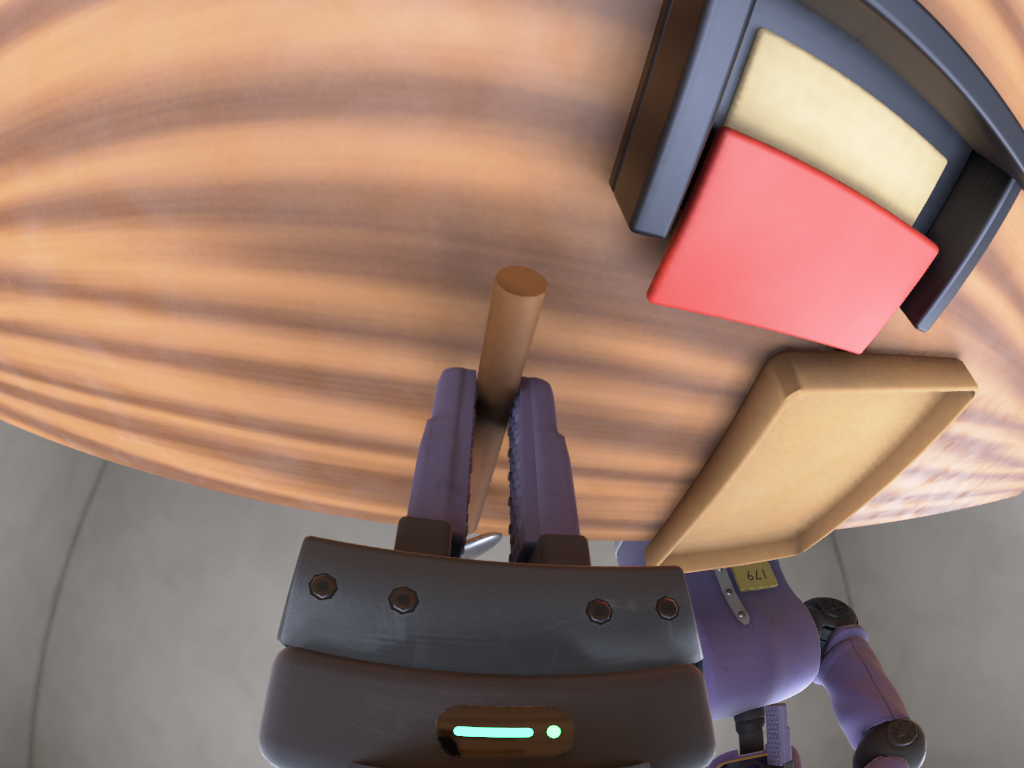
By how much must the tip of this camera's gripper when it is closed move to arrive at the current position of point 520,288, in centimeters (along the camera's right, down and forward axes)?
(0.7, -2.4, -3.8)

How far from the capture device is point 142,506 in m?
1.876

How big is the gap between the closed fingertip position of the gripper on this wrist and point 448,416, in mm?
27

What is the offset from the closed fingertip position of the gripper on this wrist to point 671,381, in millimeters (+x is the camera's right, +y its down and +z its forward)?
(73, -4, 42)

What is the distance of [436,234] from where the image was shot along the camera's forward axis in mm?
123

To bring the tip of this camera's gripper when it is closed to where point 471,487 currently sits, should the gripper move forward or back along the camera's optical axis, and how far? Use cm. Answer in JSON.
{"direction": "forward", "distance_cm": 2.7}

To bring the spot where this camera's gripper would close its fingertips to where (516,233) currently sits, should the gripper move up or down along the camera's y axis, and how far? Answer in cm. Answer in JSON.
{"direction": "up", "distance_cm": 4.8}

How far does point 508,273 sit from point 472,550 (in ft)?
0.521

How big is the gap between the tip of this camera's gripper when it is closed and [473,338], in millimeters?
33

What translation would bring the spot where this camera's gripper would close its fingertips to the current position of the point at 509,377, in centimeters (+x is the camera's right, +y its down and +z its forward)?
(0.5, -0.4, -2.0)

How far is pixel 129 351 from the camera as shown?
0.521 feet

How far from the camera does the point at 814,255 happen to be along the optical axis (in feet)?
0.317

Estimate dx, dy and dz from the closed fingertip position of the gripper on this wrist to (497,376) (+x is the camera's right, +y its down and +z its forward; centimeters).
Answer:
(0.2, -0.5, -2.0)

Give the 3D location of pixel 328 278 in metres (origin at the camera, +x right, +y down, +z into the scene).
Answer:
(-0.063, -0.036, 0.134)

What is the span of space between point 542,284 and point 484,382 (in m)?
0.033

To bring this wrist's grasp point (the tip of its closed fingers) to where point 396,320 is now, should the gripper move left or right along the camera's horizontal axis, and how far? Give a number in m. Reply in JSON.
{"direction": "left", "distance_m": 0.036}

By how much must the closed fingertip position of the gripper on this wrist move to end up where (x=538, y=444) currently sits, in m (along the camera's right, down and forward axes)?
(0.012, 0.012, -0.026)

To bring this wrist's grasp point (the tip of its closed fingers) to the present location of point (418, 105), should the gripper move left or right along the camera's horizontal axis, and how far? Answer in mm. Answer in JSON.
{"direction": "left", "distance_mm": 19}

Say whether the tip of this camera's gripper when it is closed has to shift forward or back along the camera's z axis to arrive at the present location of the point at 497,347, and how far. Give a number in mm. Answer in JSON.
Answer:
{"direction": "back", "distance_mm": 28}
